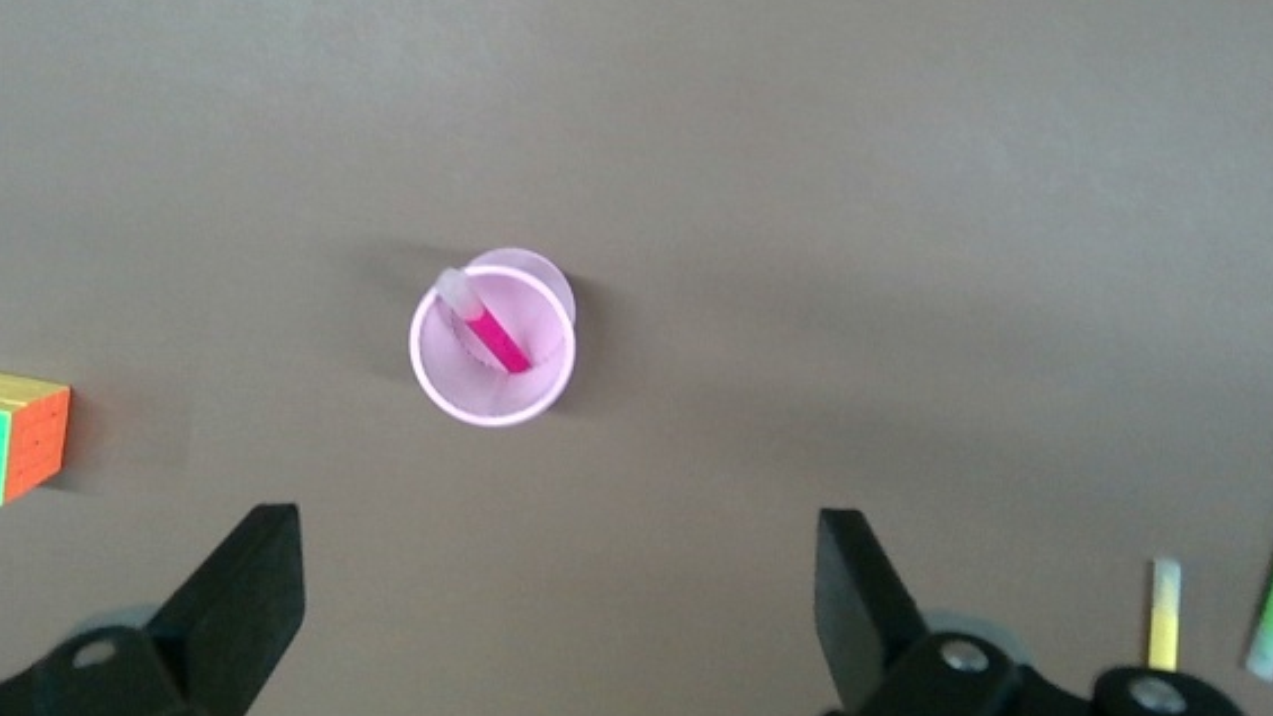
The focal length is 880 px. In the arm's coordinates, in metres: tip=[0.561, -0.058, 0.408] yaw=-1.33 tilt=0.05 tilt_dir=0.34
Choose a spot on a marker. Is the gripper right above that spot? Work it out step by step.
Marker: at (488, 335)
Where the gripper would land: (605, 304)
Error right in the image ≈ -0.066 m
Error up in the image ≈ -0.009 m
Image right, in the arm's axes = (cos(yaw), sin(yaw)) = (cos(-1.33), sin(-1.33)) = (0.238, -0.971)
Image up, in the arm's axes = (-sin(yaw), cos(yaw)) = (0.971, 0.238)
Move = error right × image right + error up × image up = -0.066 × (0.238, -0.971) + (-0.009) × (0.971, 0.238) = (-0.024, 0.062) m
Target = tip + move = (0.561, -0.058) + (-0.024, 0.062) = (0.537, 0.004) m
Length of the move = √((-0.024)² + 0.062²) = 0.066 m
Lined up (within 0.02 m)? 0.066 ≥ 0.02, so no
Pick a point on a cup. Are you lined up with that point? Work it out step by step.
Cup: at (454, 385)
Where the gripper would land: (605, 304)
Error right in the image ≈ -0.087 m
Error up in the image ≈ -0.037 m
Image right, in the arm's axes = (cos(yaw), sin(yaw)) = (cos(-1.33), sin(-1.33)) = (0.238, -0.971)
Image up, in the arm's axes = (-sin(yaw), cos(yaw)) = (0.971, 0.238)
Move = error right × image right + error up × image up = -0.087 × (0.238, -0.971) + (-0.037) × (0.971, 0.238) = (-0.057, 0.076) m
Target = tip + move = (0.561, -0.058) + (-0.057, 0.076) = (0.504, 0.018) m
Length of the move = √((-0.057)² + 0.076²) = 0.095 m
Lined up (within 0.02 m)? 0.095 ≥ 0.02, so no
